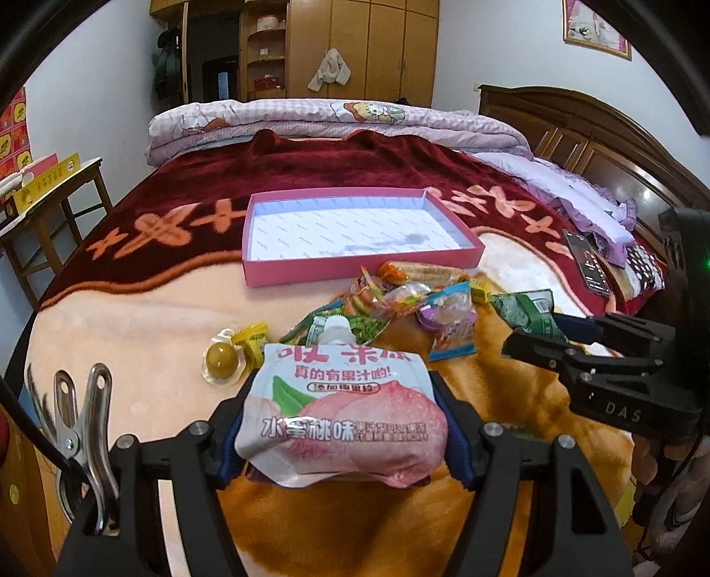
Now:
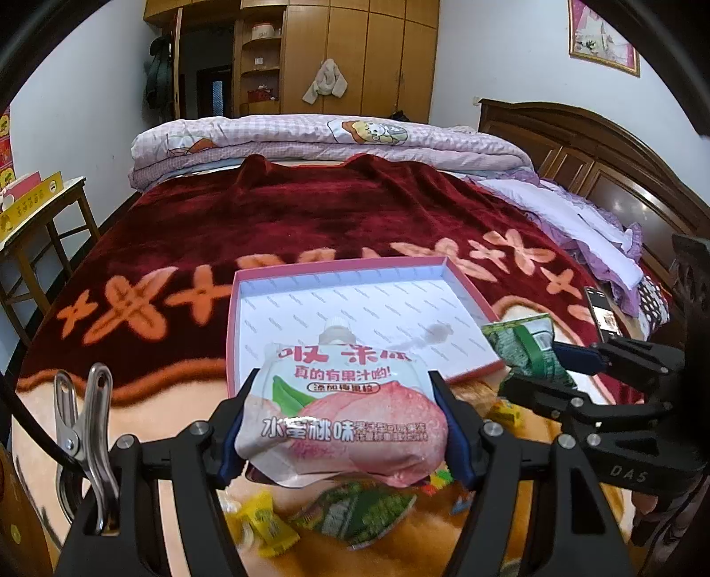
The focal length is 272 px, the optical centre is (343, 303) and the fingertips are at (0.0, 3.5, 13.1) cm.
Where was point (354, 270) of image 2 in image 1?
[348, 196]
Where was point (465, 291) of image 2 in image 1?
[443, 215]
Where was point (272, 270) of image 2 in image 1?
[281, 194]
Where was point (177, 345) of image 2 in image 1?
[200, 246]
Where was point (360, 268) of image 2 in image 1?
[352, 195]
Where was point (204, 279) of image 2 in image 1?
[224, 207]
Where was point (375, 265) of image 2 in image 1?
[365, 193]
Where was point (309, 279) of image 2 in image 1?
[311, 203]
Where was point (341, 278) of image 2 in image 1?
[337, 203]
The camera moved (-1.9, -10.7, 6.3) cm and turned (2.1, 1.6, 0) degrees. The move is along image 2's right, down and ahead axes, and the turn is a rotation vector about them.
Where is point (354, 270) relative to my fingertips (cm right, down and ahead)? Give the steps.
Match in image 1: (348, 196)
Lens distortion: too large to triangulate
Depth by eye ≈ 33.6 cm
Right of the camera = (x - centre x) * depth / focal length = (354 - 343) * 33.6 / 272 = 1.4 cm
Down from the camera = (y - centre y) * depth / focal length = (270 - 303) * 33.6 / 272 = -4.1 cm
Offset = (right, down, depth) - fingertips = (1.4, -4.1, 33.6) - (0.0, 3.5, 13.1) = (1.4, -7.6, 20.5) cm
Between the fingers? no
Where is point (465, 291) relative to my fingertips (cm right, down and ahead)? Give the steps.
Match in image 1: (443, 215)
Lens distortion: too large to triangulate
Depth by eye ≈ 32.6 cm
Right of the camera ≈ 15.7 cm
Down from the camera ≈ -1.5 cm
Offset = (right, down, depth) - fingertips = (15.7, -1.5, 32.6) - (0.0, 3.5, 13.1) = (15.7, -5.0, 19.5) cm
Between the fingers? no
